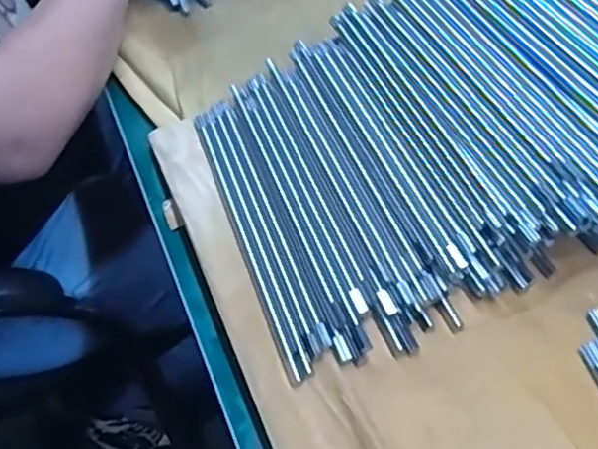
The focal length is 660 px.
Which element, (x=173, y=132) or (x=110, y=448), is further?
(x=110, y=448)

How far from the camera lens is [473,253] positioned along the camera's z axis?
1.373 ft

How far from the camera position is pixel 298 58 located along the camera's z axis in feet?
1.771

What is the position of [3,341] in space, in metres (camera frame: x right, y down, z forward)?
(-0.312, 0.124, 0.679)

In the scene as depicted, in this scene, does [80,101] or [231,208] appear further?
[80,101]

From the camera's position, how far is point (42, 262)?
2.195 feet

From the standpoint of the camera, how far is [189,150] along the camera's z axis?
1.618 ft

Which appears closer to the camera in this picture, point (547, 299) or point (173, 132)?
point (547, 299)

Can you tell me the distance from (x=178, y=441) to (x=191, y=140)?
2.352 feet

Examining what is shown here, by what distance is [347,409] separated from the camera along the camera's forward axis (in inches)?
14.97

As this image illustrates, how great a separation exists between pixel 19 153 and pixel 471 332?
0.333 meters

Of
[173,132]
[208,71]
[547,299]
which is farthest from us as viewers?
[208,71]

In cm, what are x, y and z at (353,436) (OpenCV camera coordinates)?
(3.0, 11.9, 37.1)

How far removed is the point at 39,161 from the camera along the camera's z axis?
0.477m

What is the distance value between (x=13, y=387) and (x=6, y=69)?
422 mm

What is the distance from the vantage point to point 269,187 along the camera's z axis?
477 mm

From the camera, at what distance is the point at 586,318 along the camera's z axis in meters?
0.415

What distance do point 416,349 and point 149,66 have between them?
31.9cm

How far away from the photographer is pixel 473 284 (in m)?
0.421

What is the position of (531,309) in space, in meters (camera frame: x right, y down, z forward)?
(0.147, 0.053, 0.422)

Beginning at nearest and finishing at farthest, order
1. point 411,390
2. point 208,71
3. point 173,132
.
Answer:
1. point 411,390
2. point 173,132
3. point 208,71

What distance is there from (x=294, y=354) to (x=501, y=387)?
0.122m

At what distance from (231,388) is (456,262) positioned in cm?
16.2
